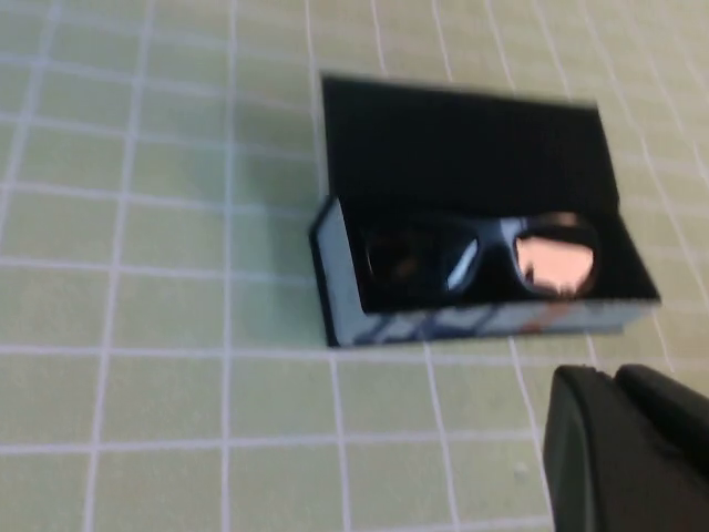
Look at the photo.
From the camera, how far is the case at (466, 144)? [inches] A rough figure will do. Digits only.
13
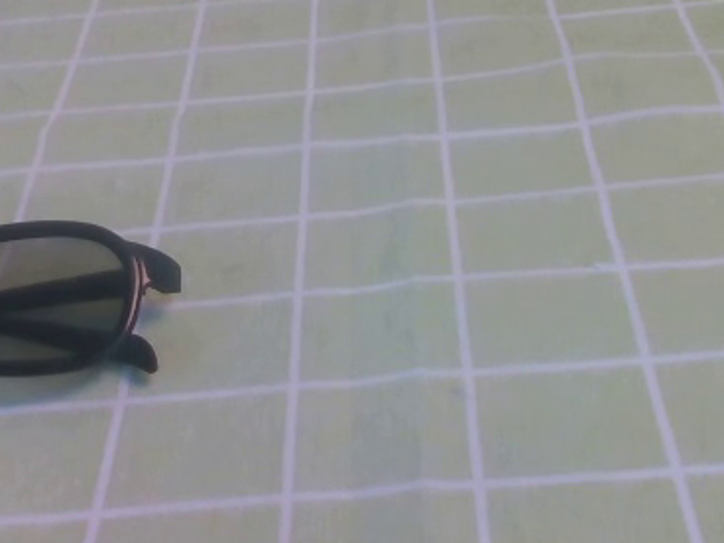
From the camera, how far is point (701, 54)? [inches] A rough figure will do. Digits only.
18
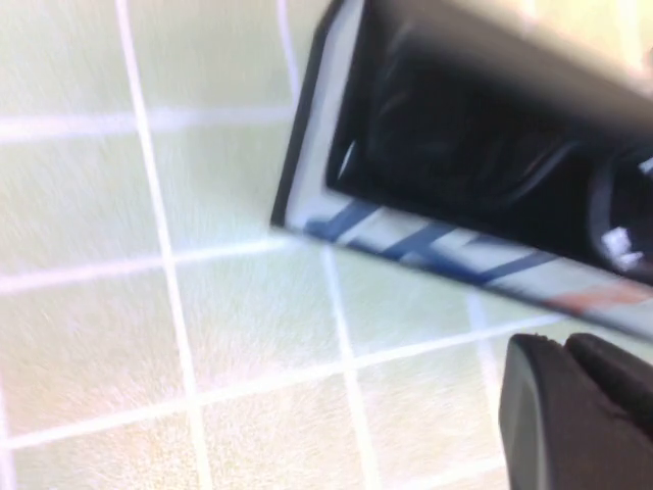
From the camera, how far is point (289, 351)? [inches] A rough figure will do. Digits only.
7
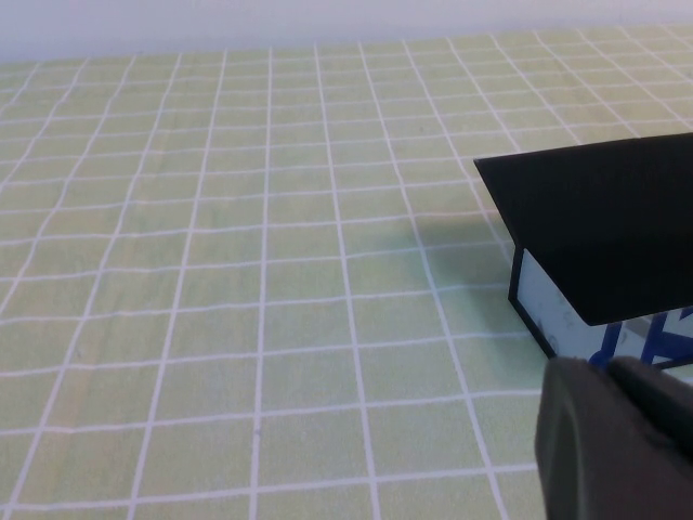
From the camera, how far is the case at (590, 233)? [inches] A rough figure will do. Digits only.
13
